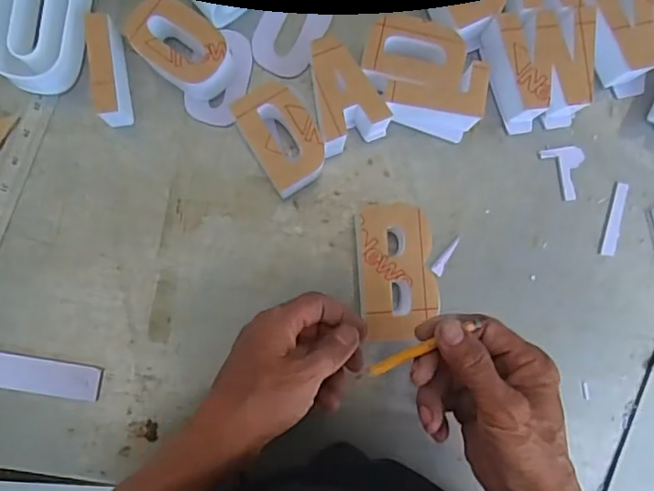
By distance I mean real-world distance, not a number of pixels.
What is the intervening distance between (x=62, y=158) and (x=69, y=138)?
1.8 centimetres

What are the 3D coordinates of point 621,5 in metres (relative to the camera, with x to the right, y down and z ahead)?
(0.250, -0.204, 0.490)

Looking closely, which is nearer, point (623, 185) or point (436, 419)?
point (436, 419)

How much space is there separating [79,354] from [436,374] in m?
0.302

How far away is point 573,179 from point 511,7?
15.8 cm

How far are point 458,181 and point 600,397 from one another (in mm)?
227

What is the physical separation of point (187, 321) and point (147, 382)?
60mm

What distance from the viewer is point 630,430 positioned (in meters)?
0.505

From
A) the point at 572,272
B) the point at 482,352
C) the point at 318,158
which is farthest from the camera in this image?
the point at 572,272

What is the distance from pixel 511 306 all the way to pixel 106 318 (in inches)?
13.79

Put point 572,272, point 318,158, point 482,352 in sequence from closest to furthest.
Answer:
point 482,352 < point 318,158 < point 572,272

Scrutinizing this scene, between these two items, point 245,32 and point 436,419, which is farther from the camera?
point 245,32

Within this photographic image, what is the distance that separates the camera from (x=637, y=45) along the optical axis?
0.485 m

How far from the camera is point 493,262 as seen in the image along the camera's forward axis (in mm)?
513

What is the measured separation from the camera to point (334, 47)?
0.469 metres

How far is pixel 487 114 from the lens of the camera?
0.526m

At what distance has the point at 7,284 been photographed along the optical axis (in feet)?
1.609

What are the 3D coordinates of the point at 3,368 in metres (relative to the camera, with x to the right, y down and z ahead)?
(-0.273, 0.104, 0.487)

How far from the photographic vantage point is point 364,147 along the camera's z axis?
51.1 centimetres

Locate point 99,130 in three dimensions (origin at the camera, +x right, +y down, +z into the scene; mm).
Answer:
(-196, -99, 498)

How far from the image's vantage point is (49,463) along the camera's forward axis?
1.603 ft

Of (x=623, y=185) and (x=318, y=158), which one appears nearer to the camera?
(x=318, y=158)

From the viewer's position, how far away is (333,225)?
0.505m
